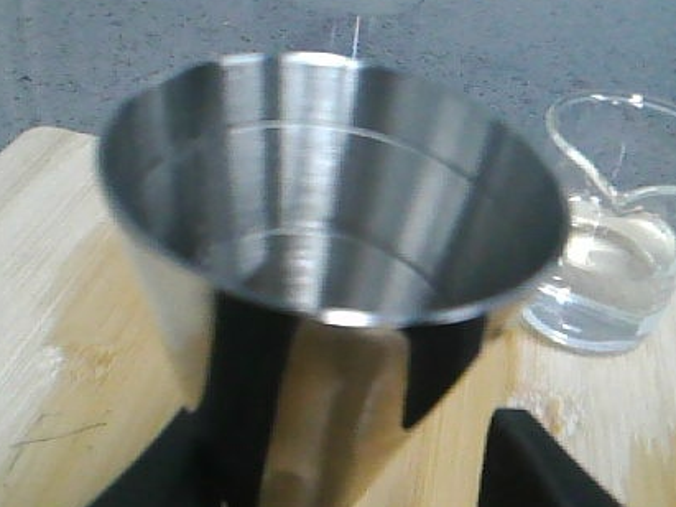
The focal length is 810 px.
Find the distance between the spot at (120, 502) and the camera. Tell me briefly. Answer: Looking through the camera, the spot at (120, 502) is about 9 cm away.
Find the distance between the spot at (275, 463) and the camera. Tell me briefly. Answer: Looking through the camera, the spot at (275, 463) is about 8 cm away.
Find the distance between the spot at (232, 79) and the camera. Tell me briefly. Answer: Looking through the camera, the spot at (232, 79) is about 9 cm away.
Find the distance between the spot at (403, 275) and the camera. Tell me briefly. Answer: Looking through the camera, the spot at (403, 275) is about 10 cm away.
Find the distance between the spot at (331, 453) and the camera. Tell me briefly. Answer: Looking through the camera, the spot at (331, 453) is about 8 cm away.
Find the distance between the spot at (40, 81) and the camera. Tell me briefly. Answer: Looking through the camera, the spot at (40, 81) is about 36 cm away.
